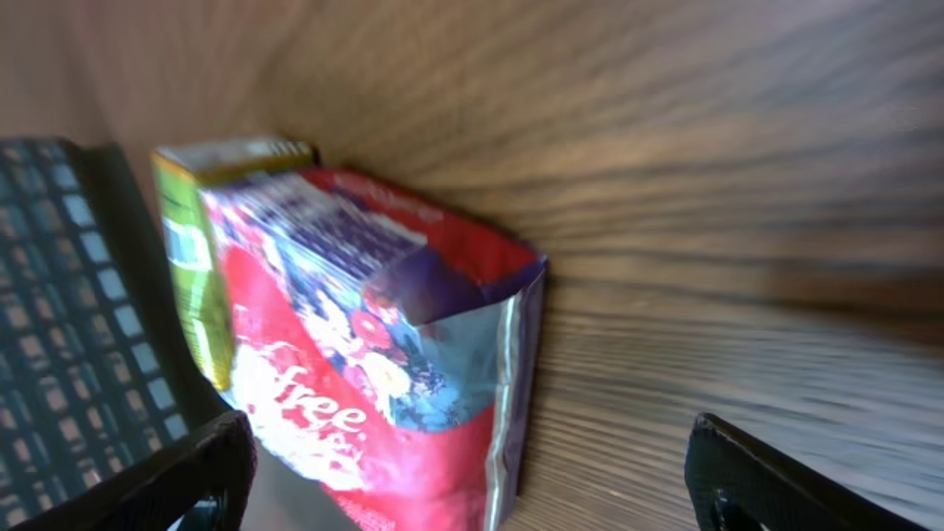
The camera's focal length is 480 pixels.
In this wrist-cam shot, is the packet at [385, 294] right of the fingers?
No.
